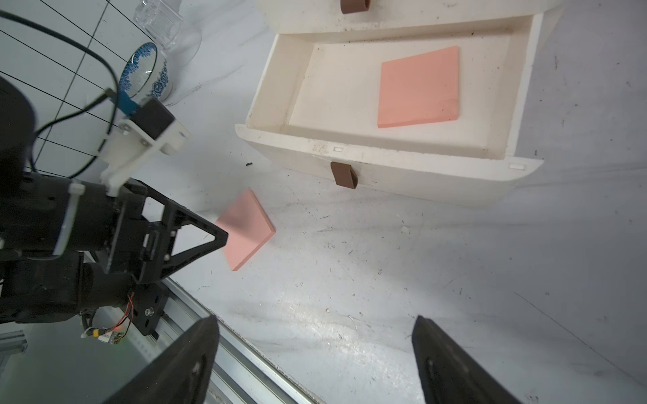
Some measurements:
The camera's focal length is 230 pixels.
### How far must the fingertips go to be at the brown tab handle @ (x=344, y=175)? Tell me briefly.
152 millimeters.

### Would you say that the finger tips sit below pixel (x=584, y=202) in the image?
Yes.

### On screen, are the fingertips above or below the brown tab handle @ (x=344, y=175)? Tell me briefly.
The fingertips appear below the brown tab handle @ (x=344, y=175) in the photo.

